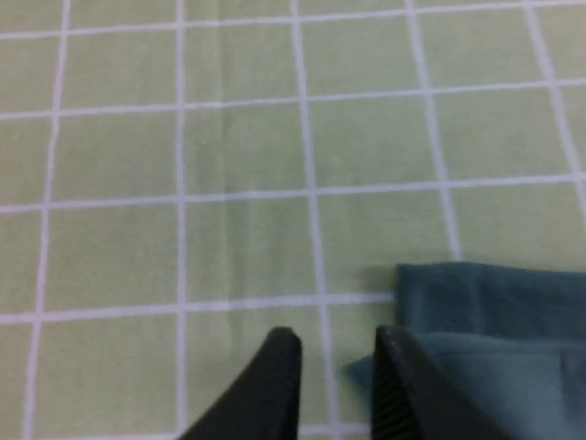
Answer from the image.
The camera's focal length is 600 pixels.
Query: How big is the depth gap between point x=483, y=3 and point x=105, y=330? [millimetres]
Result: 40 mm.
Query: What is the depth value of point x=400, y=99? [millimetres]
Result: 233 mm.
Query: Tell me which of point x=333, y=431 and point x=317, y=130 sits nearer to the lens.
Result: Point x=333, y=431.
